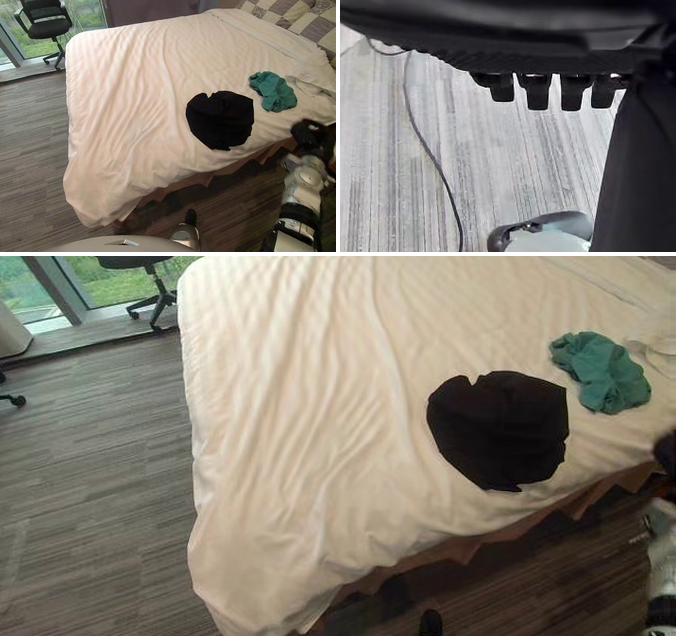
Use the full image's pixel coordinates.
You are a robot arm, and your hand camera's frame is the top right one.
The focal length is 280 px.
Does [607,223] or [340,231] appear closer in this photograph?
[607,223]

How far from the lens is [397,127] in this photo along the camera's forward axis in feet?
2.441

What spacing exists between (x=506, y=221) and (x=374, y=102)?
0.452 meters

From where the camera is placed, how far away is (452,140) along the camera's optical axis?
0.705m

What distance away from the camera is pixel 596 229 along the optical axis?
0.081m

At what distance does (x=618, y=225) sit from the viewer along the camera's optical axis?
6.6cm

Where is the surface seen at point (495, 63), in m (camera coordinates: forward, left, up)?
(0.076, 0.003, 0.017)

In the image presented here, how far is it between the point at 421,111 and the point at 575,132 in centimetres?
38.4

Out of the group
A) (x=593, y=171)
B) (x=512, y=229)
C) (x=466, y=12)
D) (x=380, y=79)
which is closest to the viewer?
(x=466, y=12)

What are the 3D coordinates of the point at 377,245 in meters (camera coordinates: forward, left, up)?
(0.658, 0.267, -0.247)

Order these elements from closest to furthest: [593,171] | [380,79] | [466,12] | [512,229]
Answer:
[466,12] < [512,229] < [593,171] < [380,79]

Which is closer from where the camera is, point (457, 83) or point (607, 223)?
point (607, 223)

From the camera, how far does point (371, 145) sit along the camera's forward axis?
0.742 meters

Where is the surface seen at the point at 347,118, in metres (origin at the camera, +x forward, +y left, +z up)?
(0.780, 0.389, 0.021)

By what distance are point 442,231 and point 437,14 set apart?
0.644 m

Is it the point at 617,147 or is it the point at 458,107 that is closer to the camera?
the point at 617,147

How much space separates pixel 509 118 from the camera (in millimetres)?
694

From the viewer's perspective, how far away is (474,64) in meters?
0.078

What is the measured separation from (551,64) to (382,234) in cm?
69.4

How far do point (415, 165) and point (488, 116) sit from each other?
199 mm

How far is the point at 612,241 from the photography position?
69 mm

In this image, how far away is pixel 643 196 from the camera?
5.7 centimetres

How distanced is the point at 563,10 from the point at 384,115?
0.776 metres
